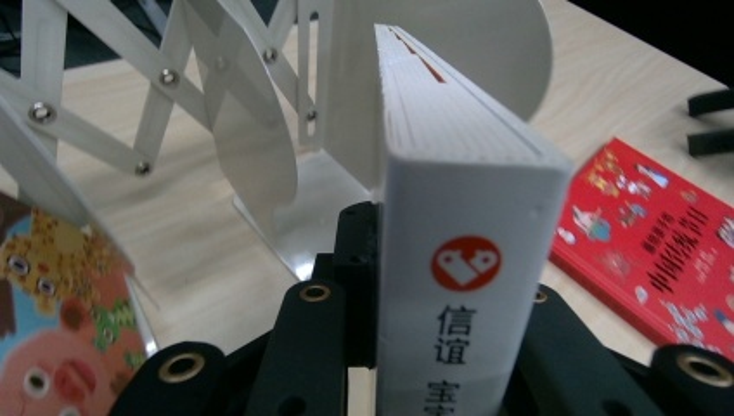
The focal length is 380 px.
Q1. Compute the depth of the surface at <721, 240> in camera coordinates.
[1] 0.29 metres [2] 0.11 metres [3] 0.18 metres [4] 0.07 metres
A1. [1]

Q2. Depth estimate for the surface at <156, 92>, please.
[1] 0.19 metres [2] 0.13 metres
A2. [1]

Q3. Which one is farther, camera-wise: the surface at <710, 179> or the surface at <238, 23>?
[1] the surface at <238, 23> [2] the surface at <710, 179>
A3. [2]

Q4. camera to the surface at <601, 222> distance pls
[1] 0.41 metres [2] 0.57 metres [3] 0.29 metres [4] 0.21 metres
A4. [3]

